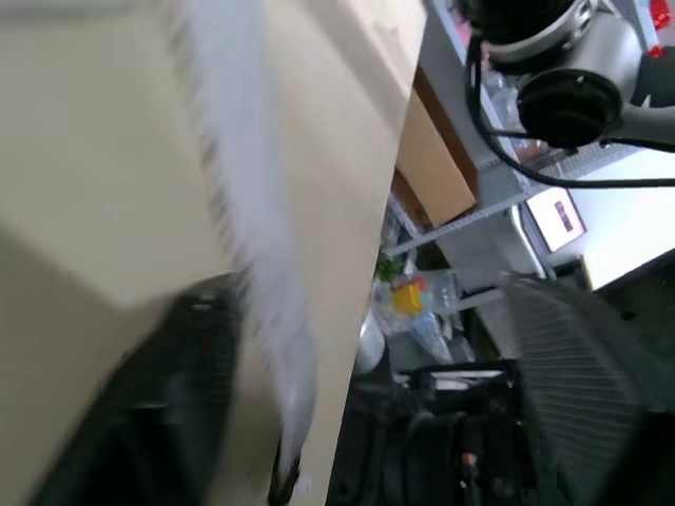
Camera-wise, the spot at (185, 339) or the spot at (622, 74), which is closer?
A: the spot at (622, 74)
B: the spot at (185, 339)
B
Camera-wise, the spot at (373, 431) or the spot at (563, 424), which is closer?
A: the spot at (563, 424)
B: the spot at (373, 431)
A
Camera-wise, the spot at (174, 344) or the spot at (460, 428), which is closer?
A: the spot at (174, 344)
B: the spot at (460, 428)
A
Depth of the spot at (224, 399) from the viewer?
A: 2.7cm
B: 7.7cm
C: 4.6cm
B
